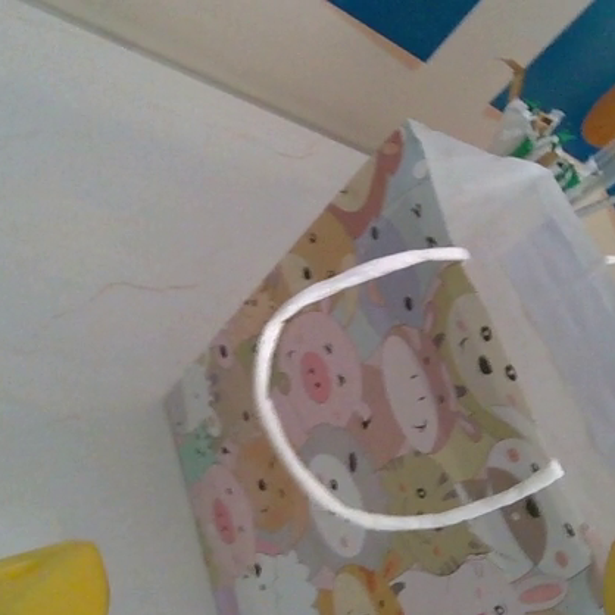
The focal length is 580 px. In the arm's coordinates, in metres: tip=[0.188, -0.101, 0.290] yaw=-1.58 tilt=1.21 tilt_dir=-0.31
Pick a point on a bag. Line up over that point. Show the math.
Bag: at (424, 427)
Where the gripper would land: below the image
Error right in the image: about 0.095 m
Error up in the image: about 0.095 m
Image right, in the arm's axes = (cos(yaw), sin(yaw)) = (cos(-1.58), sin(-1.58)) = (-0.009, -1.000)
Image up, in the arm's axes = (-sin(yaw), cos(yaw)) = (1.000, -0.009)
Move = error right * image right + error up * image up = 0.095 * (-0.009, -1.000) + 0.095 * (1.000, -0.009) = (0.094, -0.096) m
Goal = tip + move = (0.188, -0.101) + (0.094, -0.096) = (0.282, -0.197) m
Length of the move = sqrt(0.094^2 + (-0.096)^2) = 0.134 m
Lined up before the move (within 0.02 m)? 0.134 >= 0.02, so no
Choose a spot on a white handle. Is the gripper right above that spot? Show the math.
White handle: at (371, 521)
Where the gripper would land: below the image
Error right in the image: about 0.053 m
Error up in the image: about 0.039 m
Image right, in the arm's axes = (cos(yaw), sin(yaw)) = (cos(-1.58), sin(-1.58)) = (-0.009, -1.000)
Image up, in the arm's axes = (-sin(yaw), cos(yaw)) = (1.000, -0.009)
Move = error right * image right + error up * image up = 0.053 * (-0.009, -1.000) + 0.039 * (1.000, -0.009) = (0.039, -0.053) m
Goal = tip + move = (0.188, -0.101) + (0.039, -0.053) = (0.227, -0.154) m
Length of the move = sqrt(0.039^2 + (-0.053)^2) = 0.066 m
Lined up (within 0.02 m)? 0.066 >= 0.02, so no
